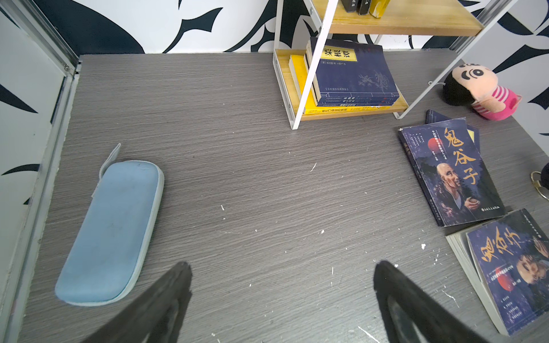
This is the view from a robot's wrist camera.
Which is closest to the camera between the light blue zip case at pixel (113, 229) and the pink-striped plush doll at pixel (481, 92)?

The light blue zip case

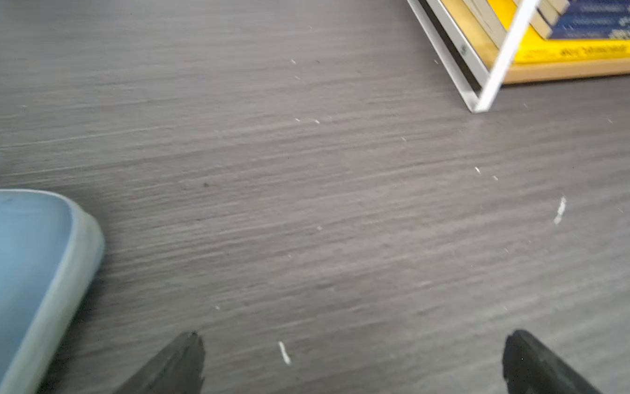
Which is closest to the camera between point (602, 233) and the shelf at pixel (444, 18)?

Point (602, 233)

